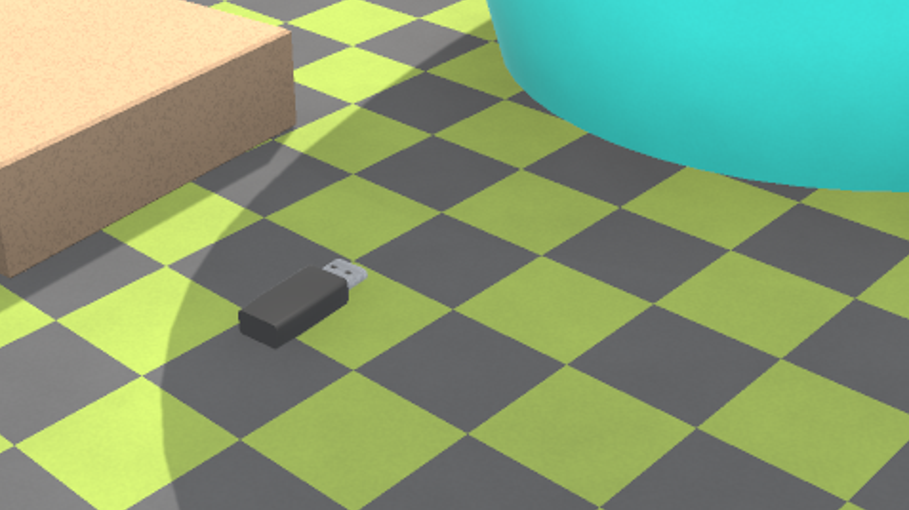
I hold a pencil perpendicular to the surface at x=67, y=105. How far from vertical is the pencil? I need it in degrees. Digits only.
0

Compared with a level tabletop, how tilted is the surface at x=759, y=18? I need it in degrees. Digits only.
75

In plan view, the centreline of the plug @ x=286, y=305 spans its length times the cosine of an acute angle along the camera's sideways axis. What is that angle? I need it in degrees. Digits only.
54

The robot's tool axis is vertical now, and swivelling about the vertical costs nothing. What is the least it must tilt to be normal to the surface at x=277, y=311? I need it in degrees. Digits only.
2

